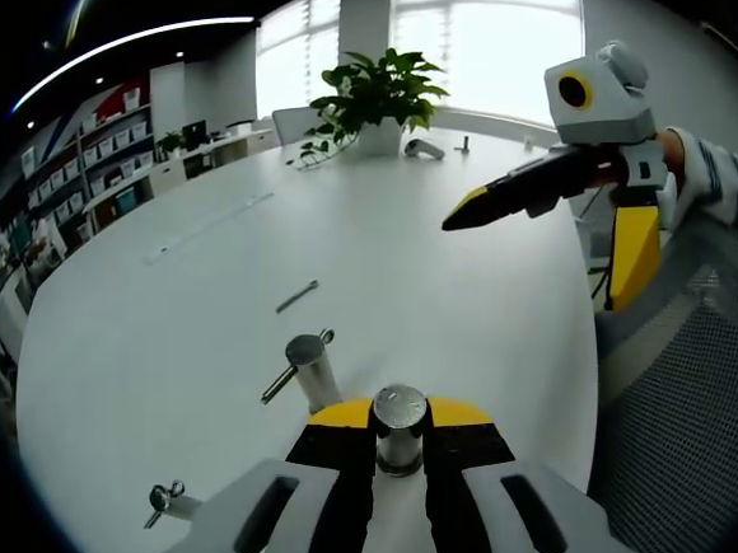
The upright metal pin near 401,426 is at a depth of 8 cm.
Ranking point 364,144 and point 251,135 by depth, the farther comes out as point 251,135.
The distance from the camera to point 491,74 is 160 cm.
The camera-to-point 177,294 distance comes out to 26 cm.
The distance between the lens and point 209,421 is 15 cm.
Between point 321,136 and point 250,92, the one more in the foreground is point 321,136.
